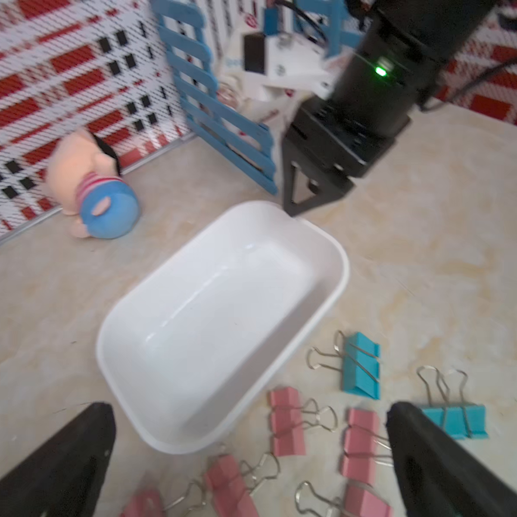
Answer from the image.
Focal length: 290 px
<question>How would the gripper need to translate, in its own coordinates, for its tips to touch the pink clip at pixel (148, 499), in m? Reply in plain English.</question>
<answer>0.082 m to the left, 0.192 m down and 0.068 m forward, gripper frame.</answer>
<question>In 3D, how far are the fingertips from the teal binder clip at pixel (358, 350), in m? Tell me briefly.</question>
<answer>Close to 0.217 m.</answer>
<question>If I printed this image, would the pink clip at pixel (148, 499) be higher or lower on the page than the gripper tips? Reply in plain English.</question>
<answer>The pink clip at pixel (148, 499) is lower in the image.</answer>
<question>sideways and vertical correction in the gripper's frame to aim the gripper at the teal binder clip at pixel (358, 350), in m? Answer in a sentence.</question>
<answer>The in-plane displacement from the gripper axis to the teal binder clip at pixel (358, 350) amounts to 0.108 m to the right and 0.115 m down.</answer>
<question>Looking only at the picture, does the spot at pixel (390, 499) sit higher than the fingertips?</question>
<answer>No.</answer>
